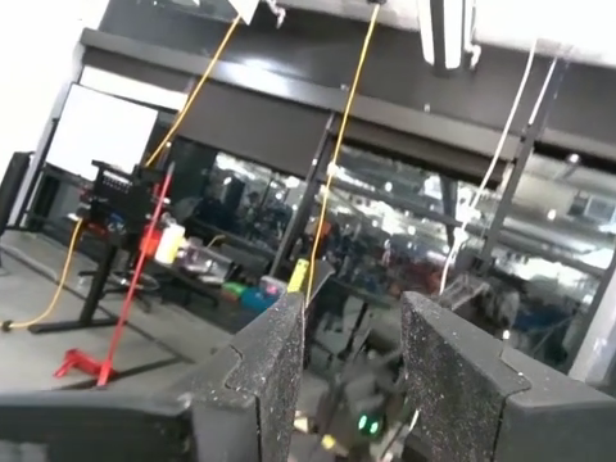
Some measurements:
What distance is the point at (188, 109) from the camera at? Measure in meters.
3.94 meters
How far away from the viewer does the point at (182, 100) sit? Measure in meters.
4.03 meters
Let me know the depth of the point at (324, 145). Measure in meters.
3.66 meters
From the camera, how far is the point at (195, 343)? Measure in meters.
3.42 meters
Distance between the point at (334, 35) and the point at (30, 58) please
Measure in meters.
3.06 meters
